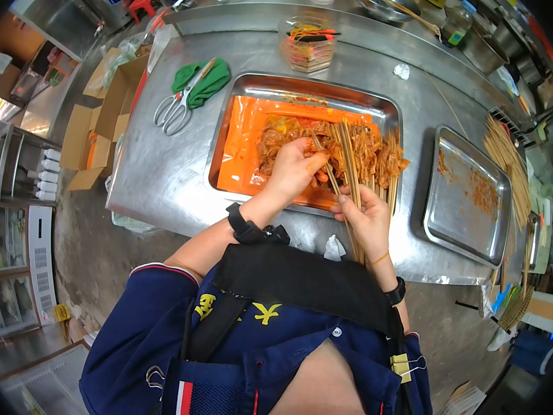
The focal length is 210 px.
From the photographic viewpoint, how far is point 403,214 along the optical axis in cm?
42.4

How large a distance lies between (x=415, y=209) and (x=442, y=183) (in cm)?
11.4

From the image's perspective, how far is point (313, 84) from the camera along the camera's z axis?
1.390 feet

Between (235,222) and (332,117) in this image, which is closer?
(235,222)

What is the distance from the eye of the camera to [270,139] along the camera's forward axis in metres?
0.435

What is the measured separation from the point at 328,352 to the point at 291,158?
0.794 feet

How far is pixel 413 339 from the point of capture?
0.253 m

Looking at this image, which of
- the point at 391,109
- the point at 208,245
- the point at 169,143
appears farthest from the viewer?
the point at 169,143

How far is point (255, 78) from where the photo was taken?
42.2 centimetres

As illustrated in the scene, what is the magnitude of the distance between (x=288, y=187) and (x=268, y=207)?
37 millimetres

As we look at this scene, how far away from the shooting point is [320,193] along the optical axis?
16.00 inches

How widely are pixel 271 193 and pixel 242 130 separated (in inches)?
8.65

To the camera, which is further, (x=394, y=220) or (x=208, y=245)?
(x=394, y=220)

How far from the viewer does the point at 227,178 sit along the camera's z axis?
0.418 meters

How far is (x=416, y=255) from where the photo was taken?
0.401 meters

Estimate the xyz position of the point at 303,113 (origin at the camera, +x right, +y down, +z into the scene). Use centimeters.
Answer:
(6.1, -20.3, 42.7)

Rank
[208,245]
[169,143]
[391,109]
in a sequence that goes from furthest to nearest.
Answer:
[169,143]
[391,109]
[208,245]

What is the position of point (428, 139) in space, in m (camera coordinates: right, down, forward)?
(0.390, -0.171, 0.424)

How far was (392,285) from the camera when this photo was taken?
283mm

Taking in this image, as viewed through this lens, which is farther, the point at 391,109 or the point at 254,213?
the point at 391,109

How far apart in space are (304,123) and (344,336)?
40.2cm

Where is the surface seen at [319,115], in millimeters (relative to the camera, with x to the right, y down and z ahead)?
(96, -199, 429)

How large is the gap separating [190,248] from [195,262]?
2.2cm
